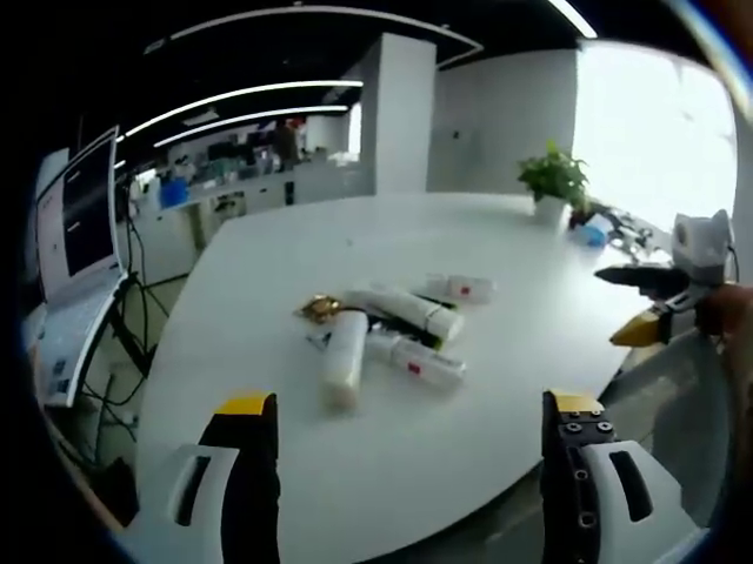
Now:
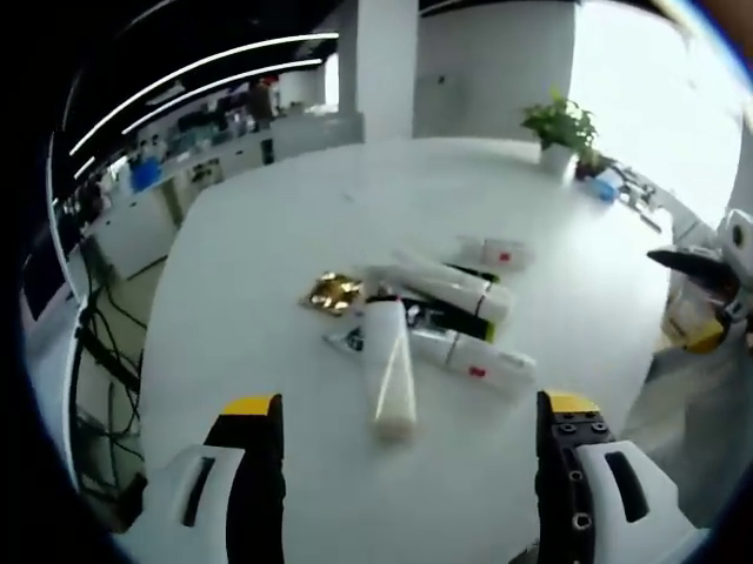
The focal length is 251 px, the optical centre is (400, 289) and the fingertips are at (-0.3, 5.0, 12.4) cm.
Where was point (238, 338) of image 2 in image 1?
[242, 333]
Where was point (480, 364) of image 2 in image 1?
[416, 362]
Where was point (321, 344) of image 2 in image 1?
[305, 342]
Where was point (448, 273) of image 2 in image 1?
[408, 298]
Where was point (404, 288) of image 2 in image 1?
[370, 307]
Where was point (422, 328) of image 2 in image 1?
[377, 335]
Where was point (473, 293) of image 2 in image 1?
[423, 313]
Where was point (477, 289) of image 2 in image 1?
[426, 310]
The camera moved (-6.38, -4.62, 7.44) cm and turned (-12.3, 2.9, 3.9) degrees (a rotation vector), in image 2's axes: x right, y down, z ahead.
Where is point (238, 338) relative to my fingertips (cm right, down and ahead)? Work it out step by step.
Match in image 1: (242, 333)
Lens distortion: noticeable, but triangulation still works here
Without the rotation = (242, 333) rotated by (12.3, -2.9, -3.9) degrees = (229, 290)
Disparity in y = 290 - 338 = -48 px
Pixels from centre = 290 - 289 = 1 px
Depth = (focal length · move down - pixels from centre · move ahead) / disparity = (251 · (-4.62) - 1 · 7.44) / (-48) = (-1159.62 - 7.44) / (-48) = -1167.06 / (-48) = 24.3 cm
Right of the camera ≈ -18.8 cm
Down from the camera ≈ 5.8 cm
Offset = (right, down, depth) - fingertips = (-18.8, 5.8, 24.3) - (-0.3, 5.0, 12.4) = (-18.5, 0.8, 11.9) cm
Between the fingers? no
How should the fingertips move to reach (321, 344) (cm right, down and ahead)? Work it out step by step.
Match in image 1: (305, 342)
Lens distortion: small
Without the rotation = (305, 342) rotated by (12.3, -2.9, -3.9) degrees = (295, 295)
Disparity in y = 295 - 344 = -49 px
Pixels from centre = 295 - 289 = 6 px
Depth = (focal length · move down - pixels from centre · move ahead) / disparity = (251 · (-4.62) - 6 · 7.44) / (-49) = (-1159.62 - 44.64) / (-49) = -1204.26 / (-49) = 24.6 cm
Right of the camera ≈ -8.1 cm
Down from the camera ≈ 5.7 cm
Offset = (right, down, depth) - fingertips = (-8.1, 5.7, 24.6) - (-0.3, 5.0, 12.4) = (-7.8, 0.7, 12.2) cm
Between the fingers? no
